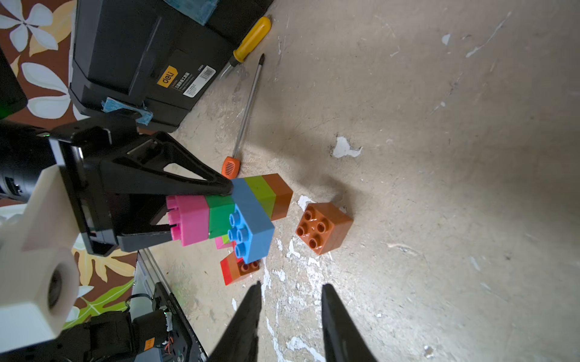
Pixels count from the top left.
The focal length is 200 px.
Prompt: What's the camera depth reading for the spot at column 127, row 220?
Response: 164 millimetres or so.

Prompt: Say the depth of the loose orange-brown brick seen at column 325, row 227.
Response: The depth is 171 millimetres.

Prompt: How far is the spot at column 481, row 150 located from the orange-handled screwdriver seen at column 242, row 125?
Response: ~274 millimetres

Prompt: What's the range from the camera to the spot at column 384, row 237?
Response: About 179 millimetres from the camera.

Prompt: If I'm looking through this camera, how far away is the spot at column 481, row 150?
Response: Maybe 141 millimetres.

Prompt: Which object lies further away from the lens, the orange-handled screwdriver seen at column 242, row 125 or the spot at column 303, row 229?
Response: The orange-handled screwdriver seen at column 242, row 125 is further.

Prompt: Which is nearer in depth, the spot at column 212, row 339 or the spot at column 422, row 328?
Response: The spot at column 422, row 328 sits closer.

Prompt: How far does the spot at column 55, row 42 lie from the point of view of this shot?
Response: Close to 441 millimetres.

